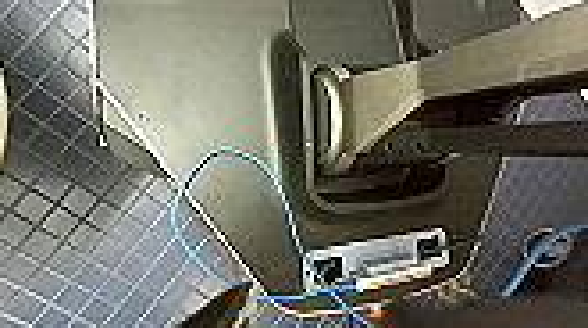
What depth does the camera see the point at (443, 208) at (centimetres)? Return JSON. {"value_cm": 45.3}
What depth does the camera see the point at (215, 247) at (centimetres)? Return JSON. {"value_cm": 67.5}
What depth does the camera see the point at (500, 276) at (centimetres)? Return JSON. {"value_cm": 94.6}
What depth does the camera see the point at (155, 222) at (centimetres)? Return JSON. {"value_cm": 63.6}
What depth does the camera see the point at (457, 258) at (centimetres)? Return JSON. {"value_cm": 45.4}
What depth does the camera see the point at (80, 183) at (centimetres)? Return JSON. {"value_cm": 59.0}
What is the distance between the camera and the point at (119, 233) (centimetres)? Return JSON. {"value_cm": 61.5}
How far would I have to move to get from the point at (80, 183) to the point at (443, 208) in a straight line (centimetres)? Return JSON. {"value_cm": 62.7}
